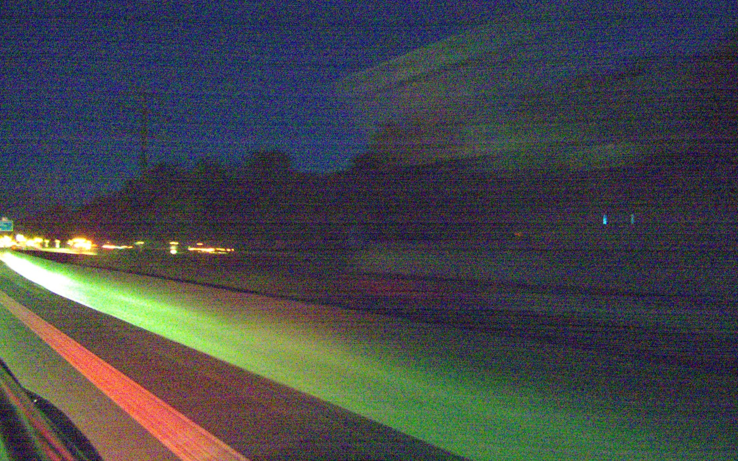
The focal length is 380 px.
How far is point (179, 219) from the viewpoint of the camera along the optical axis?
5352 cm

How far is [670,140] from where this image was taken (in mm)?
22342

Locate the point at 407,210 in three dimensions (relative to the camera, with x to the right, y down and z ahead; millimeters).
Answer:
(3551, -1429, 30599)

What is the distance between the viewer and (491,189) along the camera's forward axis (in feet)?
94.9

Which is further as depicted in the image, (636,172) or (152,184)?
(152,184)

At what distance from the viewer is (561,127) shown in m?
3.41

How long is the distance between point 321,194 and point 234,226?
1831cm

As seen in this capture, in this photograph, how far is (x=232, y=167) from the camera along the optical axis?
60017mm

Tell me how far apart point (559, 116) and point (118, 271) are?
8262 mm

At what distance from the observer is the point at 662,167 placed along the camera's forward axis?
2218 centimetres

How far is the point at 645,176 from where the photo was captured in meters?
22.1

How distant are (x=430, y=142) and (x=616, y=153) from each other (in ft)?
58.8

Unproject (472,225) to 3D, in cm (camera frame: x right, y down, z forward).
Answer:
(733, -22, 2569)

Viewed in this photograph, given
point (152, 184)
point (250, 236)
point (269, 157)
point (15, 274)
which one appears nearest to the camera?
point (15, 274)

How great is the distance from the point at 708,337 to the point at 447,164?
3636 centimetres

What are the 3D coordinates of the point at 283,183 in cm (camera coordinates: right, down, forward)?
(-1045, -584, 5027)

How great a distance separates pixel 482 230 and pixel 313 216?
1933cm

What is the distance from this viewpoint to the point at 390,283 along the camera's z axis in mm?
15280

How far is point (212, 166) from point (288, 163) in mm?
16187

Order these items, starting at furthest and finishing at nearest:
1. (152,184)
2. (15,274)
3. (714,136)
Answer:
(152,184) > (714,136) > (15,274)

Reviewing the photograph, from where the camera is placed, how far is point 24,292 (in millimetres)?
11071

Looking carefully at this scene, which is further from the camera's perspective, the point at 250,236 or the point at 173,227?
the point at 173,227

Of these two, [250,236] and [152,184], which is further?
[152,184]
